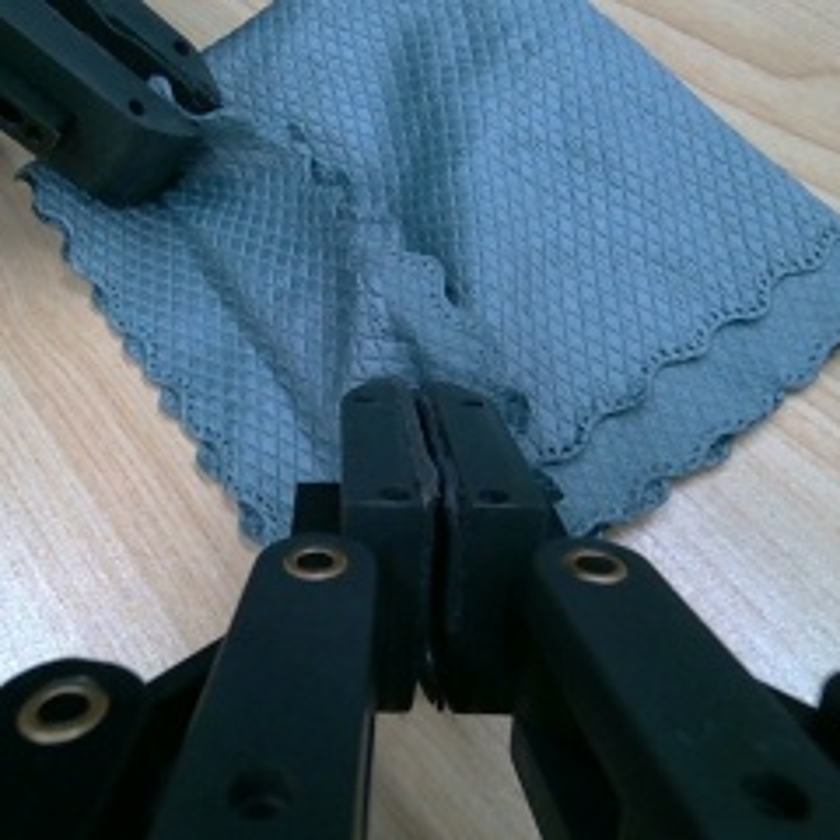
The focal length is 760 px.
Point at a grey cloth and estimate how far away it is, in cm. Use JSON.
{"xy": [470, 211], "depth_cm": 12.5}
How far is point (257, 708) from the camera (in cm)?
5.3
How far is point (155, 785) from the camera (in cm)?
5.6
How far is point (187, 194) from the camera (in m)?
0.14
